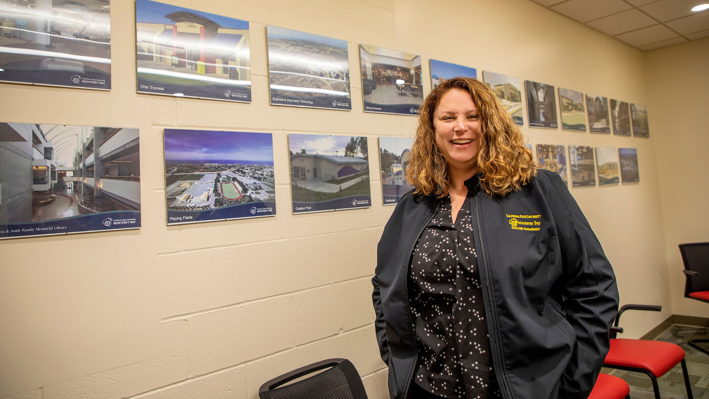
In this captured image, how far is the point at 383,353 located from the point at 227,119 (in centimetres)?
116

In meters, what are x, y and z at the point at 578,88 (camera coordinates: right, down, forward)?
(2.13, -1.06, 3.51)

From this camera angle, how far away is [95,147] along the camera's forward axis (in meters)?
1.31

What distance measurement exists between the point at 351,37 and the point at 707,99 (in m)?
4.37

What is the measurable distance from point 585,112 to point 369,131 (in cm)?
263

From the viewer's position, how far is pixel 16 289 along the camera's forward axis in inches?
46.6

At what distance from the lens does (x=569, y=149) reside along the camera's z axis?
332 cm

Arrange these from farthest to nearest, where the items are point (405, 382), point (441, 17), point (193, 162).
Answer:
point (441, 17) → point (193, 162) → point (405, 382)

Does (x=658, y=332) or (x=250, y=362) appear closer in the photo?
(x=250, y=362)

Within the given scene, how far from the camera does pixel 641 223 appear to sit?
3.97 m

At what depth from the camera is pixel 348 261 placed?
192 cm

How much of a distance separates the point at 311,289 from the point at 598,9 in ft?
11.5

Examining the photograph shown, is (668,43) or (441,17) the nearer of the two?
(441,17)

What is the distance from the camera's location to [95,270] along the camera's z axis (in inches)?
50.8

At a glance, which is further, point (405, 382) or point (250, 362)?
point (250, 362)

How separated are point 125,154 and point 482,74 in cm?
233

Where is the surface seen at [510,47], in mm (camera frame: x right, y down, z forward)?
(1244, -1211, 2930)

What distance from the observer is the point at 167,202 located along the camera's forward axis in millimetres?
1440

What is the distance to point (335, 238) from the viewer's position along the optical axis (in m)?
1.88

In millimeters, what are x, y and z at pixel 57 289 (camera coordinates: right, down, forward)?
(-993, 301, 1233)

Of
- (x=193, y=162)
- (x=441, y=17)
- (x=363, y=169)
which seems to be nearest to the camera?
(x=193, y=162)

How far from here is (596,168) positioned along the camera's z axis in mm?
3543

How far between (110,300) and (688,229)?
5.47 metres
